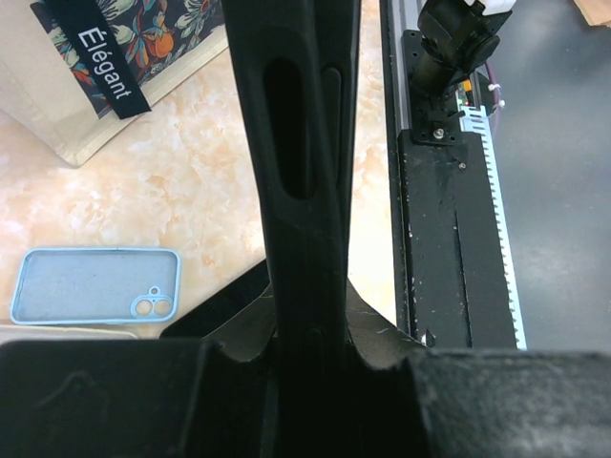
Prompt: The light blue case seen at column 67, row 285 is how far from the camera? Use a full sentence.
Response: The z-distance from the camera to the light blue case seen at column 67, row 285 is 367 mm.

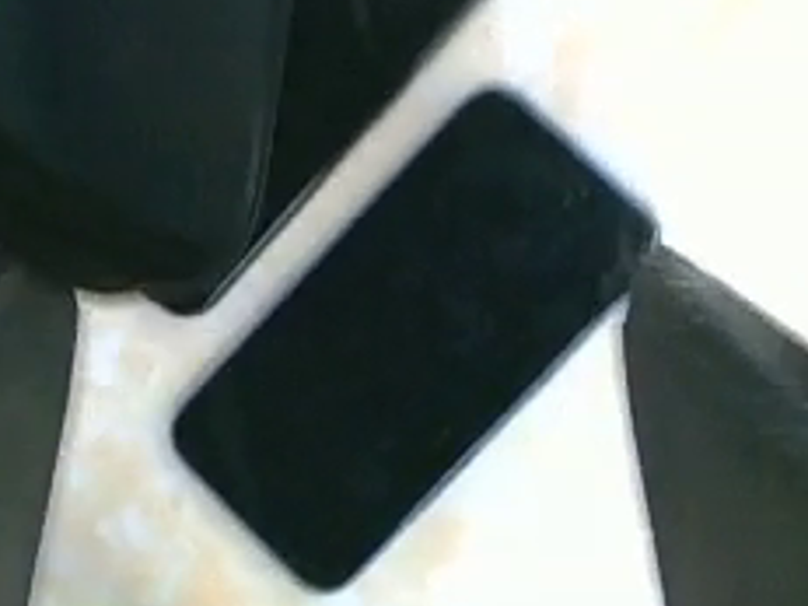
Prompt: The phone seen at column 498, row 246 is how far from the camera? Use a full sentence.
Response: The z-distance from the camera to the phone seen at column 498, row 246 is 391 mm.

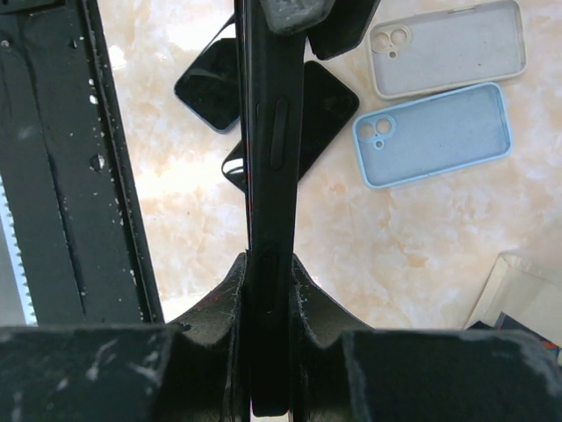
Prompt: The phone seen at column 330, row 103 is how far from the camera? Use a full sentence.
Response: The z-distance from the camera to the phone seen at column 330, row 103 is 344 mm.

